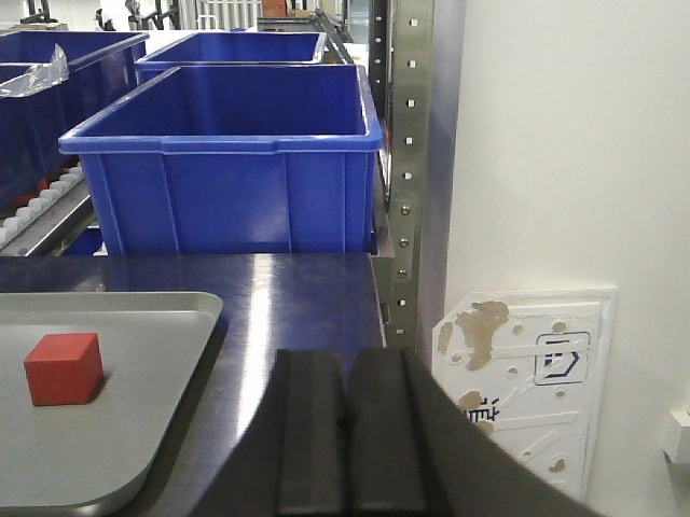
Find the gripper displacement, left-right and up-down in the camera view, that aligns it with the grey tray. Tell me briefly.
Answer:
Jog 156 mm to the left and 159 mm down.
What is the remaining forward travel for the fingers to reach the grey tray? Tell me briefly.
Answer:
143 mm forward.
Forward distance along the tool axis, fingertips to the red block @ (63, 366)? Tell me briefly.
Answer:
195 mm along the approach axis.
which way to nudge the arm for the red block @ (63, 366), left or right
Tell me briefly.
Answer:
For the red block @ (63, 366), it's left.
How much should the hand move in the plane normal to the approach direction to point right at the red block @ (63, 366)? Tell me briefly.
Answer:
Go 181 mm to the left and 130 mm down.
